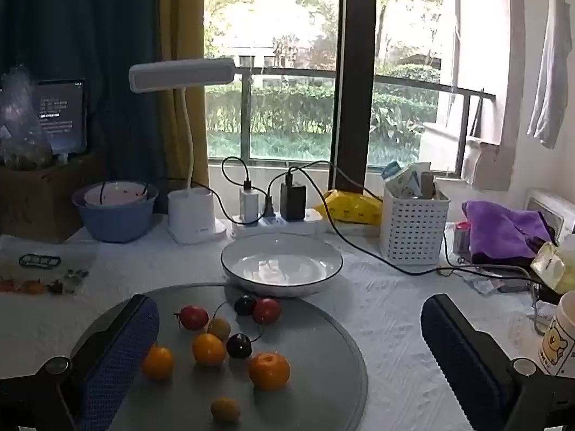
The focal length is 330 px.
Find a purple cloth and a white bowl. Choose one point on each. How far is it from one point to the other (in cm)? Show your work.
Purple cloth: at (507, 236), depth ~ 50.3 cm
White bowl: at (283, 266), depth ~ 50.4 cm
Gap in the image plane ~ 40.6 cm
Depth gap = 50.4 - 50.3 = 0.1 cm
Distance = sqrt(gap in the image plane**2 + depth gap**2) = sqrt(40.6**2 + 0.1**2) = 40.6 cm
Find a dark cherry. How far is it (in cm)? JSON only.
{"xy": [238, 346], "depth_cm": 31.0}
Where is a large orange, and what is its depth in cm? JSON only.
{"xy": [268, 367], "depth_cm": 27.1}
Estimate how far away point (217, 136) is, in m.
2.168
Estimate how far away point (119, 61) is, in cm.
58.7
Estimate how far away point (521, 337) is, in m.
0.317
